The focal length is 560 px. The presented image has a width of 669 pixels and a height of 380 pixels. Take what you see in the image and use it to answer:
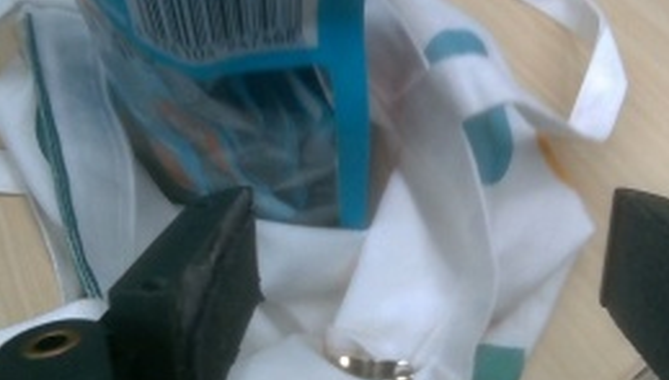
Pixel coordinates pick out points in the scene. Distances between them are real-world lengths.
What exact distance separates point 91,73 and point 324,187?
10.9 centimetres

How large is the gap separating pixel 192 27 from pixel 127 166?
8.1cm

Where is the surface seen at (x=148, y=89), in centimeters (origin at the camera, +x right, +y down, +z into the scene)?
(-5.8, -3.2, 18.2)

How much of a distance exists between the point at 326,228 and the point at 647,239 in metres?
0.158

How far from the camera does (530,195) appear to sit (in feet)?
0.826

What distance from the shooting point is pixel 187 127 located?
0.194 m

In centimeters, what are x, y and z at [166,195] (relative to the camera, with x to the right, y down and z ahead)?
(-6.9, 0.2, 23.8)

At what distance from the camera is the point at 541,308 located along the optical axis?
0.256 meters

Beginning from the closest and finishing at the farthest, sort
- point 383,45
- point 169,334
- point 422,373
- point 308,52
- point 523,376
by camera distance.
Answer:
point 169,334 → point 308,52 → point 422,373 → point 383,45 → point 523,376

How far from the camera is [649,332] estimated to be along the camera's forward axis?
0.083 meters

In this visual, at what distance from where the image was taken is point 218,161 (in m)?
0.205

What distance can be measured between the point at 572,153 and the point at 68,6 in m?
0.266

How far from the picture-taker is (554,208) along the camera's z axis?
0.257m

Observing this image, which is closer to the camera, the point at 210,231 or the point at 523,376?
the point at 210,231

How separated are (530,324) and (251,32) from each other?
0.596 feet

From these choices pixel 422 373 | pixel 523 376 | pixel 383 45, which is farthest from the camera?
pixel 523 376

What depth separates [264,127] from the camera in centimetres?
18.8

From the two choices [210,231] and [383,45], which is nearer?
[210,231]

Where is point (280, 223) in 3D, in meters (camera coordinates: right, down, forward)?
(-0.022, 0.014, 0.233)

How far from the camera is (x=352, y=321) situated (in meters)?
0.219

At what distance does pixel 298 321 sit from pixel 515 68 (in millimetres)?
209

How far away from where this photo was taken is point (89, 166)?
20.7cm

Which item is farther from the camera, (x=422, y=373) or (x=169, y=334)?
(x=422, y=373)
